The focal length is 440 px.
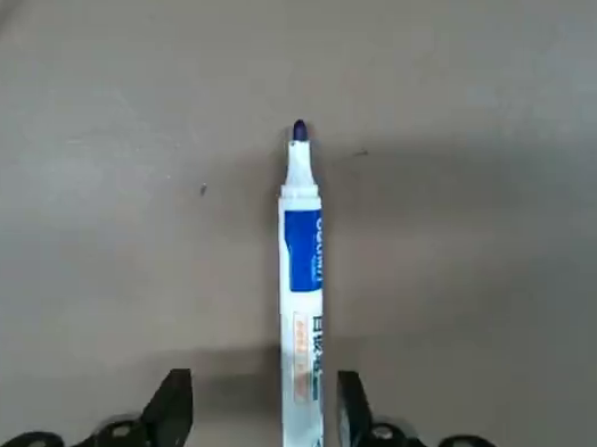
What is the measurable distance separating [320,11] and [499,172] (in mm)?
85

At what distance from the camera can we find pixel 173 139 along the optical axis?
0.159 meters

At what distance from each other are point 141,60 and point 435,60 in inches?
4.03

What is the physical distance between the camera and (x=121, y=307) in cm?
16.4

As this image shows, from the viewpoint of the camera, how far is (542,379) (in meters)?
0.169

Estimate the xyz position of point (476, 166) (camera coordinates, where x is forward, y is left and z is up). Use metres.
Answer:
(0.161, -0.064, 0.020)

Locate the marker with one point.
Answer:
[302, 332]

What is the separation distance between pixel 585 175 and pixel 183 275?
0.494 ft

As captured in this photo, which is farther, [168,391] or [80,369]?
[80,369]

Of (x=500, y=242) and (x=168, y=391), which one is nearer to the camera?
(x=168, y=391)

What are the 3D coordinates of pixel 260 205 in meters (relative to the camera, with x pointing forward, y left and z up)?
(0.161, 0.014, 0.006)

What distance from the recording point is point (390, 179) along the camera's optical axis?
0.161 metres

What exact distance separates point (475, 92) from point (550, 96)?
0.087ft

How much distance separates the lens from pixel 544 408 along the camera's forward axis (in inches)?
6.69

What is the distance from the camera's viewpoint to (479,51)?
157 millimetres

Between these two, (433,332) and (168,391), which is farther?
(433,332)

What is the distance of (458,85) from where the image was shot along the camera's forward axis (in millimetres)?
158

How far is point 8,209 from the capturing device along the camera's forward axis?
6.32 inches
